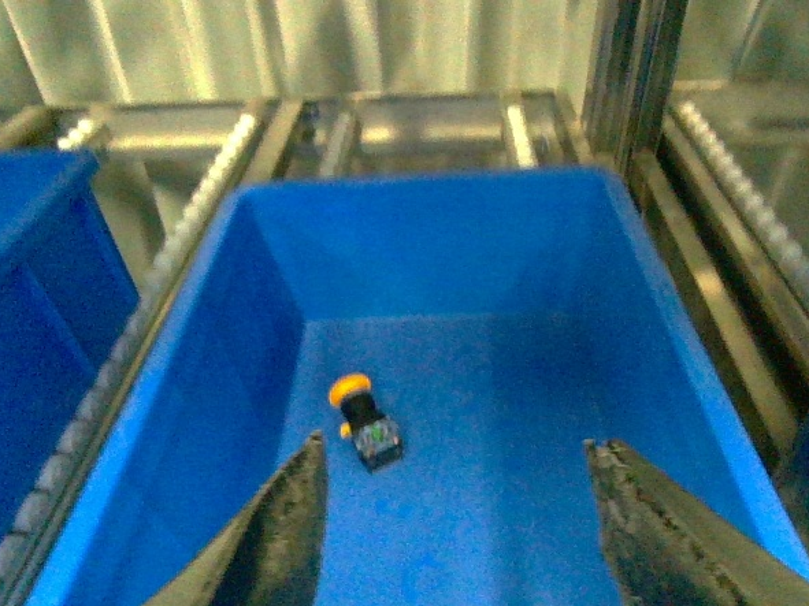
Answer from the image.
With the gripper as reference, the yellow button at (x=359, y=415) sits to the left.
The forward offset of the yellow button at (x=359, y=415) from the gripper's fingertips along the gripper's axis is 29.6 centimeters.
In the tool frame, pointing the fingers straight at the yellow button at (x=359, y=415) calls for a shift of 5.9 centimeters to the left and 22.5 centimeters down.
